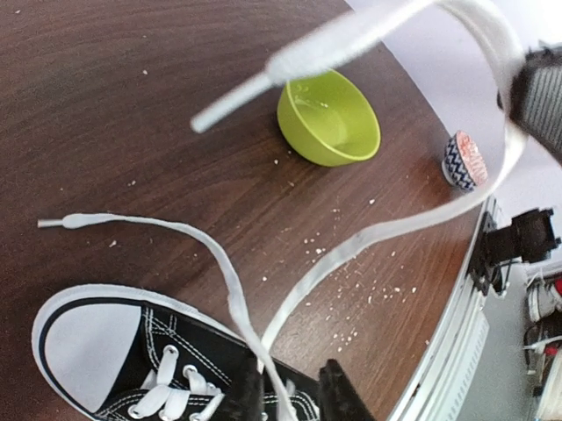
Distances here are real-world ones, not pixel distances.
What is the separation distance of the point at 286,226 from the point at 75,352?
0.618 feet

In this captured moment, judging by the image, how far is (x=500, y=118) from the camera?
0.50m

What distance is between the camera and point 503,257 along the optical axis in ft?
1.38

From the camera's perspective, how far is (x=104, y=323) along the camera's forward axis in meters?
0.13

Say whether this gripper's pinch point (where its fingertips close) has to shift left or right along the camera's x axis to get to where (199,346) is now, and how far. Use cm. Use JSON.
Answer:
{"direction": "left", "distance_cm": 5.3}

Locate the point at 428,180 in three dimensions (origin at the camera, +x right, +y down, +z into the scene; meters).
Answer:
(0.216, -0.060, 0.421)

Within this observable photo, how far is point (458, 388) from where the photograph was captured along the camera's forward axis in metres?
0.31

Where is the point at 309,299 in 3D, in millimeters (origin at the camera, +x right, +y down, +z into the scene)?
(18, 68, 245)

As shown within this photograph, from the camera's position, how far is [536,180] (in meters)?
0.52

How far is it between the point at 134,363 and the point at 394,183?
1.131 ft

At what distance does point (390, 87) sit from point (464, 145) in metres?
0.16

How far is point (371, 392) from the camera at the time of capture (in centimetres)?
24.6

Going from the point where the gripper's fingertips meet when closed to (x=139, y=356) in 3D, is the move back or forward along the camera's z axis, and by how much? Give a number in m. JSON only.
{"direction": "forward", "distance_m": 0.039}

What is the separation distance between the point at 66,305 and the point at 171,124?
164 mm

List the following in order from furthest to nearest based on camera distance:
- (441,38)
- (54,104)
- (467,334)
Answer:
(441,38) > (467,334) > (54,104)

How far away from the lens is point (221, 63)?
27.7 centimetres

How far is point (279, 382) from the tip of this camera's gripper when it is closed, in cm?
8.0

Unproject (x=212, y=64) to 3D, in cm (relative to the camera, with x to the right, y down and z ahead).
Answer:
(-7.9, -15.9, 26.9)

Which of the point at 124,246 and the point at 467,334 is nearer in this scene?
the point at 124,246

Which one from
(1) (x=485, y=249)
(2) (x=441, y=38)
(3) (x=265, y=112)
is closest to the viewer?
(3) (x=265, y=112)

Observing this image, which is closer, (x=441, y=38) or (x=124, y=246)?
(x=124, y=246)

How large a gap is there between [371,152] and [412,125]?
0.807 ft

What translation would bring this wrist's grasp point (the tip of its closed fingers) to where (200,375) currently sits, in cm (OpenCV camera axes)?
(-5.1, 3.6, 5.5)

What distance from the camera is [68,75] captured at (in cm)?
18.5

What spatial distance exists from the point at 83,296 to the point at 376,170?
329 mm

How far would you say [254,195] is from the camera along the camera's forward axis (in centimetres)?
24.8

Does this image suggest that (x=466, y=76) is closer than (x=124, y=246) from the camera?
No
